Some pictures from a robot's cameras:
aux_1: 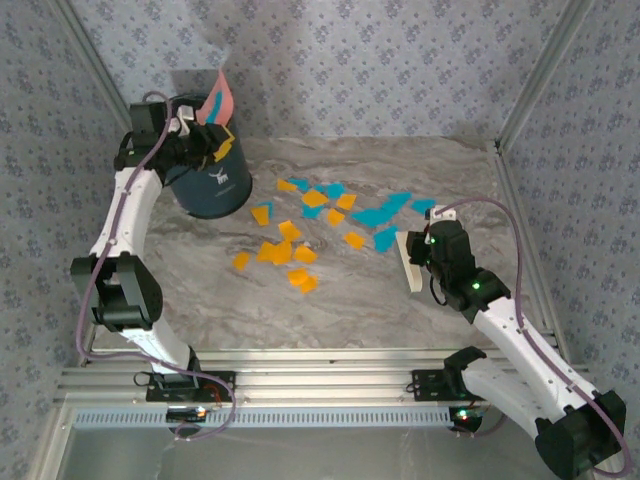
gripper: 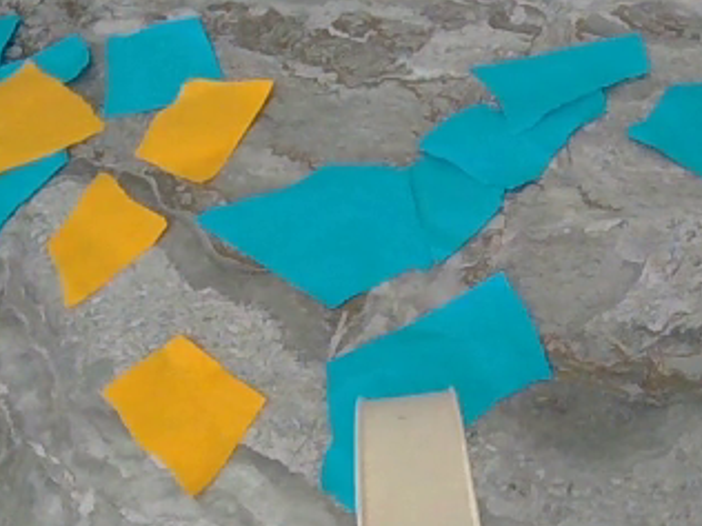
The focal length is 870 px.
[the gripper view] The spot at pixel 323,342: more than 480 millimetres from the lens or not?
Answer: No.
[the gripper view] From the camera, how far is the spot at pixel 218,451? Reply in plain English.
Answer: The camera depth at the spot at pixel 218,451 is 315 millimetres.
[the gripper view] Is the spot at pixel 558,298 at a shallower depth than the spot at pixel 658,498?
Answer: No.
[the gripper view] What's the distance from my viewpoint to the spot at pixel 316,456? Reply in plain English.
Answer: The depth of the spot at pixel 316,456 is 306 millimetres.
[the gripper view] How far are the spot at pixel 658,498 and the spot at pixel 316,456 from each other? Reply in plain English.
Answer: Straight-line distance, the spot at pixel 658,498 to the spot at pixel 316,456: 116 millimetres.
